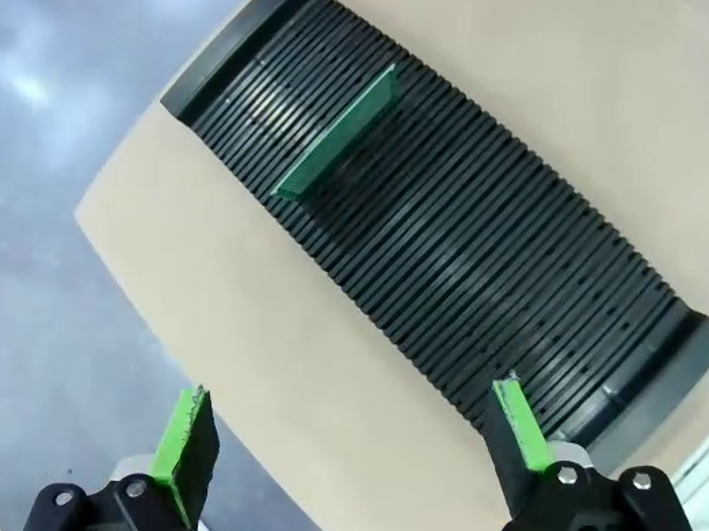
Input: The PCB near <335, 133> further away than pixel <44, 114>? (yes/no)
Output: No
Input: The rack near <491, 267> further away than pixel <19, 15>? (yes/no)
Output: No
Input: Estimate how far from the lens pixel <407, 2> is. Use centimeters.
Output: 41.1 centimeters
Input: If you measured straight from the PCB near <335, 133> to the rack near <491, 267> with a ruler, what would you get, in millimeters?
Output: 148 millimeters
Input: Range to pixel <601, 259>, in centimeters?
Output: 32.9 centimeters
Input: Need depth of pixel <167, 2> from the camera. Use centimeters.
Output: 170.0 centimeters
